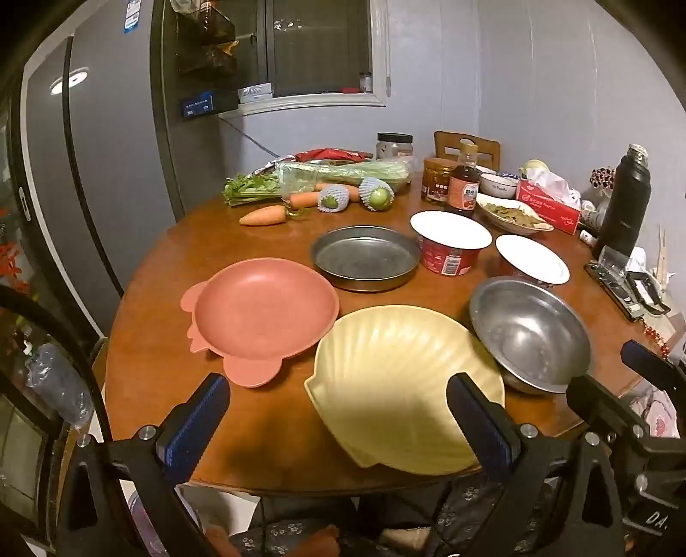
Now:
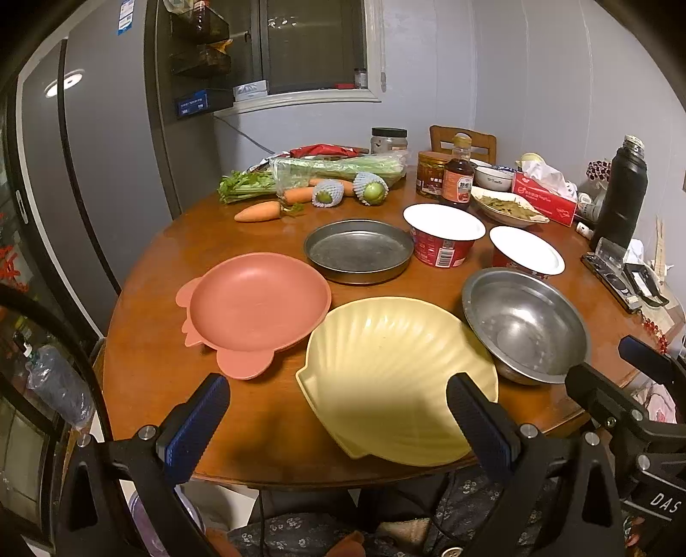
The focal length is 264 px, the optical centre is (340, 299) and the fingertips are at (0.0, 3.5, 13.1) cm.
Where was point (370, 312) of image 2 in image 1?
[378, 320]
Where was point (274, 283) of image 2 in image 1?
[281, 289]
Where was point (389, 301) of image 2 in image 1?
[397, 309]
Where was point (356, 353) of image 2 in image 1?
[364, 361]
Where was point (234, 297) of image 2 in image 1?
[241, 303]
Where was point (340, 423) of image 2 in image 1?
[349, 432]
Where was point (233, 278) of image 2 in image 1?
[239, 283]
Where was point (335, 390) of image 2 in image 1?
[343, 398]
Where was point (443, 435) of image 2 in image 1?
[450, 444]
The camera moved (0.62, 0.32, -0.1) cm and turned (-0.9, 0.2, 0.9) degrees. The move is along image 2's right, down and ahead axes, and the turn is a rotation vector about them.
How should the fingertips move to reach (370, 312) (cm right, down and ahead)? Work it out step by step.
Same point in image 1: (378, 320)
Lens distortion: small
Without the rotation = (378, 320) rotated by (0.9, -0.2, -0.9) degrees = (377, 315)
Parallax in x = 377 - 370 = 7 px, too small to triangulate
Estimated depth ~ 23.1 cm
Right of the camera = (x - centre x) * depth / focal length = (370 - 340) * 23.1 / 264 = 2.6 cm
Down from the camera = (y - centre y) * depth / focal length = (312 - 299) * 23.1 / 264 = 1.1 cm
From the fingertips = (right, down, depth) - fingertips = (2.6, 1.1, 23.1) - (0.0, 3.5, 13.1) = (2.6, -2.4, 10.0) cm
Would closing now pinch that exact spot? no
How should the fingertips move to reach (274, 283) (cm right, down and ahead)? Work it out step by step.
Same point in image 1: (281, 289)
Lens distortion: small
Without the rotation = (281, 289) rotated by (0.9, -0.2, -0.9) degrees = (280, 286)
Parallax in x = 280 - 274 = 6 px, too small to triangulate
Estimated depth ~ 28.4 cm
Right of the camera ~ -7.3 cm
Down from the camera ~ -1.7 cm
From the fingertips = (right, down, depth) - fingertips = (-7.3, -1.7, 28.4) - (0.0, 3.5, 13.1) = (-7.3, -5.2, 15.3) cm
Would closing now pinch that exact spot? no
